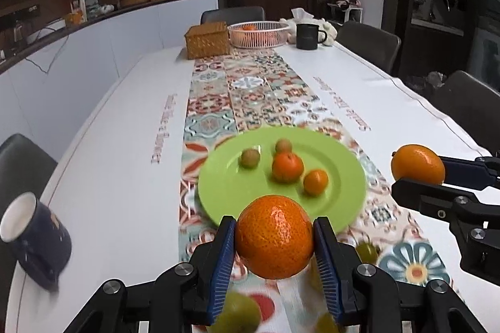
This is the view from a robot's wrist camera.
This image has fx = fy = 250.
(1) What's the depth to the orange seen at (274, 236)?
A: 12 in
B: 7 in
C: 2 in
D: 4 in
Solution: D
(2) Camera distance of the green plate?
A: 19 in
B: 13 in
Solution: B
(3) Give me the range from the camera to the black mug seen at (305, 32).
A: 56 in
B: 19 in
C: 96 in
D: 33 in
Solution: D
